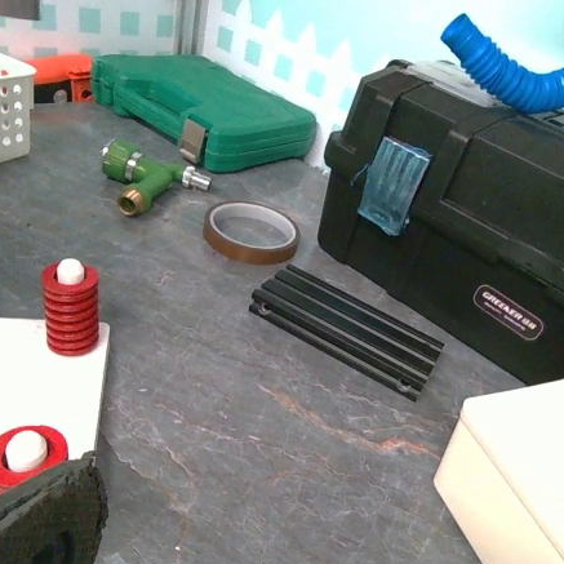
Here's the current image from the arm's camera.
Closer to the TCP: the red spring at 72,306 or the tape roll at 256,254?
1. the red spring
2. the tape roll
1.
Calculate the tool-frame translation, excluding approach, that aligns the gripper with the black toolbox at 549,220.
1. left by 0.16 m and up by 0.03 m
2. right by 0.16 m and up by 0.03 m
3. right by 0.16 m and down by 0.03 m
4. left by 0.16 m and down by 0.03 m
3.
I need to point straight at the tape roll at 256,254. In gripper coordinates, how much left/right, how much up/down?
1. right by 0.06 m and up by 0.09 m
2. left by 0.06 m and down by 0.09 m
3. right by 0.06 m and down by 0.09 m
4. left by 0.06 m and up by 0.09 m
2.
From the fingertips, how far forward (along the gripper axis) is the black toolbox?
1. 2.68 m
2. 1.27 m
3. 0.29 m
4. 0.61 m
3.
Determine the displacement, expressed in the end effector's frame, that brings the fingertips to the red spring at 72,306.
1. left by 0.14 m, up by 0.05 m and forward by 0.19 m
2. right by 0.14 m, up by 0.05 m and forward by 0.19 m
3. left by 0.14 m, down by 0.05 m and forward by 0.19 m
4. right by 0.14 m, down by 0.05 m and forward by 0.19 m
3.
